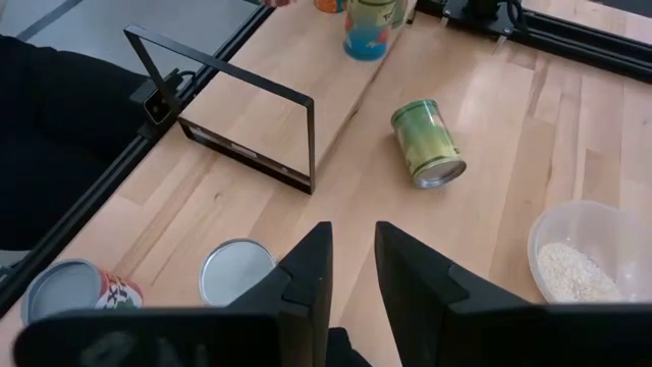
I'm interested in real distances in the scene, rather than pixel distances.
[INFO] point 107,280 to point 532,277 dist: 0.460 m
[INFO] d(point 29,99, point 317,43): 0.492 m
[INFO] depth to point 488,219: 0.426 m
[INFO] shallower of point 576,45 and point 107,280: Point 107,280
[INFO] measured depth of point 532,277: 0.393 m
